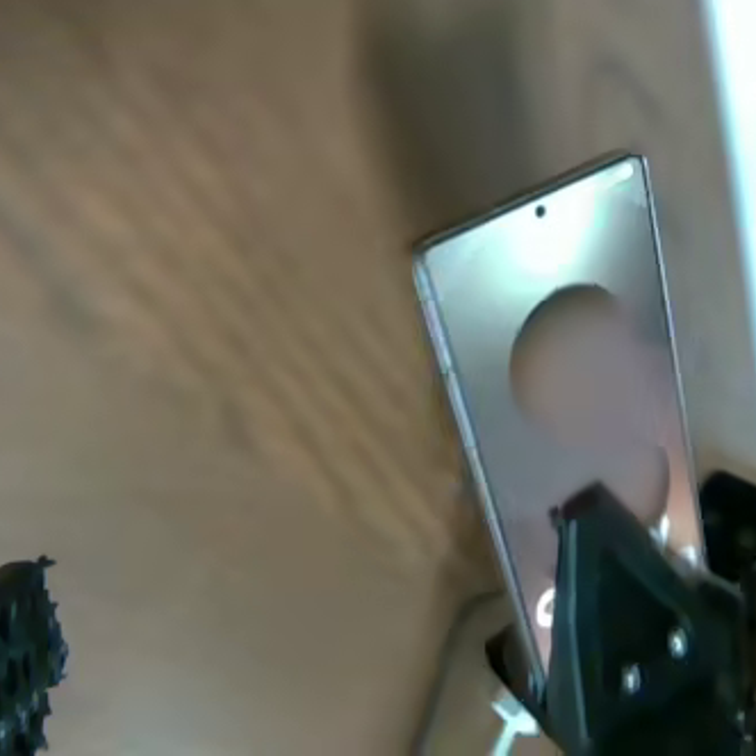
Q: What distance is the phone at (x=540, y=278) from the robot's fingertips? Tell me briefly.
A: Measured from the fingertips, the phone is 12.1 centimeters away.
